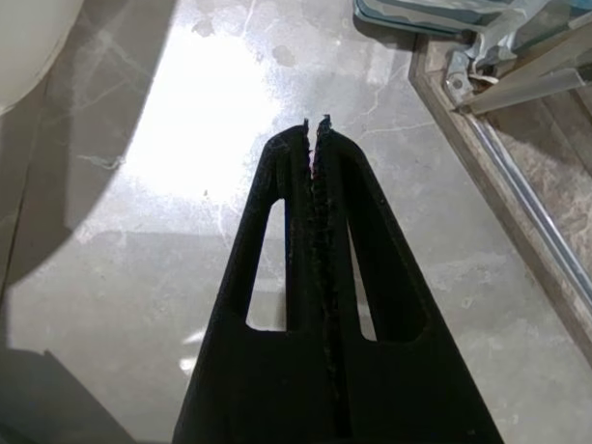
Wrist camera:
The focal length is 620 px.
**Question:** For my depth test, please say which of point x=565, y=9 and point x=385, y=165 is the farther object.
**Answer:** point x=385, y=165

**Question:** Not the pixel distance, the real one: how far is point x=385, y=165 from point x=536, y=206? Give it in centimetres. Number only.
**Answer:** 13.7

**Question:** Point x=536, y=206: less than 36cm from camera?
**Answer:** No

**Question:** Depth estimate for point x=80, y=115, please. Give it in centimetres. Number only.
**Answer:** 58.4

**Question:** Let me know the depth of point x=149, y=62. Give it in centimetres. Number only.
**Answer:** 58.4

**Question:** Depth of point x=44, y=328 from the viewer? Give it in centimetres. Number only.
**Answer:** 59.7

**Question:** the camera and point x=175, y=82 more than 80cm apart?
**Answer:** No

